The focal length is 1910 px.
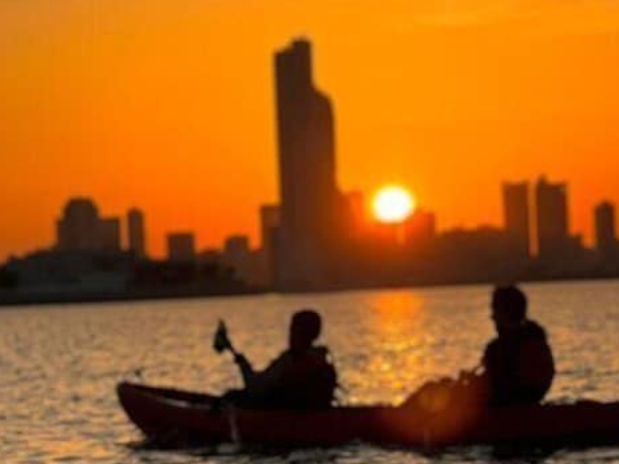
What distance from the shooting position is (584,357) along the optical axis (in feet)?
210

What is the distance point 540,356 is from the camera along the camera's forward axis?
28169mm

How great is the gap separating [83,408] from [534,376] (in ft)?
60.2

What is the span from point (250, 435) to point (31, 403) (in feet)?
59.5

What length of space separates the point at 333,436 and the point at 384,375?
96.5ft

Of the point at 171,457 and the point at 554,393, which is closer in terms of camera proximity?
the point at 171,457

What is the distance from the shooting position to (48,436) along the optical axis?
118ft

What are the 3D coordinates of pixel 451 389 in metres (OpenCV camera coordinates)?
(2.15, 2.39, 28.91)

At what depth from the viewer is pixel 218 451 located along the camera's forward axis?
3050 centimetres

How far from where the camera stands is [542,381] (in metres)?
28.3

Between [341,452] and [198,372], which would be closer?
[341,452]

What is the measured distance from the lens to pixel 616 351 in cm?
6782

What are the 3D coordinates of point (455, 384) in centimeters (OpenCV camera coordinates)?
(221, 231, 2894)

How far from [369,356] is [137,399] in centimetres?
4094

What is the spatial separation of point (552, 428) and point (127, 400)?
29.1ft

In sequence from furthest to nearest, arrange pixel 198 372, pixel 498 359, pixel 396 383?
pixel 198 372 → pixel 396 383 → pixel 498 359

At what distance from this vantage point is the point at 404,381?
180 ft

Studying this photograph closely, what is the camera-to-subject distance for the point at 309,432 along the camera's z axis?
29.5m

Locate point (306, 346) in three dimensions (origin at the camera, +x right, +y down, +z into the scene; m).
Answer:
(-0.04, 1.76, 29.29)

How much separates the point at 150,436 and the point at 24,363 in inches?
1811

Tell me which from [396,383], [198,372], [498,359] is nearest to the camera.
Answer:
[498,359]

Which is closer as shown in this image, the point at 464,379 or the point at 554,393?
the point at 464,379

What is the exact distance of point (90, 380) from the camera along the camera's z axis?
5955 centimetres
